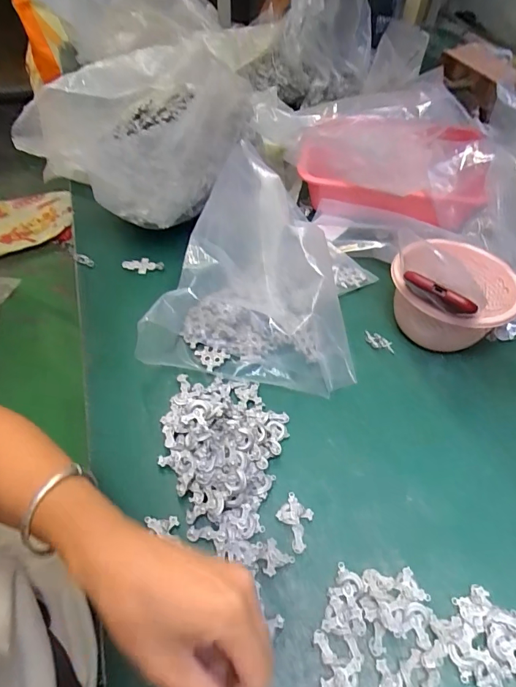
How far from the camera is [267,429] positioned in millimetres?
459

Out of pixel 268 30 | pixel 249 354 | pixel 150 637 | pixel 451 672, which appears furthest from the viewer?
pixel 268 30

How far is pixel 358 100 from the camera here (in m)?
0.657

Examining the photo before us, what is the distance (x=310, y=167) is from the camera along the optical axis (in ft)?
2.328

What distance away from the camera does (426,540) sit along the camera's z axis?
0.406 m

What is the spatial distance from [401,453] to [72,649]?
36.9cm

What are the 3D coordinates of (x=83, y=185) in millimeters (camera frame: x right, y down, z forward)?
(-309, -281, 772)

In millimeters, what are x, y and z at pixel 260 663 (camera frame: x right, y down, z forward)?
(1, 157, 213)

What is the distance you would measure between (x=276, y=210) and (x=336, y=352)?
0.659ft

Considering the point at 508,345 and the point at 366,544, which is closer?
the point at 366,544

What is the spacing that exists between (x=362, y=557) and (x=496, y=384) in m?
0.279

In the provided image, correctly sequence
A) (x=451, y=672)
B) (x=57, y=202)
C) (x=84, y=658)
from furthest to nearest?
1. (x=57, y=202)
2. (x=84, y=658)
3. (x=451, y=672)

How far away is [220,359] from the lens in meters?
0.518

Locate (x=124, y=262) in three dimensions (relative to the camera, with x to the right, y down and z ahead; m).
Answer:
(-0.194, -0.118, 0.631)

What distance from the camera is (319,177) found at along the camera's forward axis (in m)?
0.681

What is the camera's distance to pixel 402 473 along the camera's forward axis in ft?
1.481

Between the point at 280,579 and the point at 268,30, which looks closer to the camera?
the point at 280,579

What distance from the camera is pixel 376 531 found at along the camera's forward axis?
0.410 metres

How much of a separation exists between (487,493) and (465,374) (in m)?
0.152

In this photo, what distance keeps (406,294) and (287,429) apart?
0.208 metres

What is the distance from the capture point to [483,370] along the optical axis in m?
0.542

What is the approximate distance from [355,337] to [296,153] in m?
0.325

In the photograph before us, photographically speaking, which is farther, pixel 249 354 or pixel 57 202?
pixel 57 202
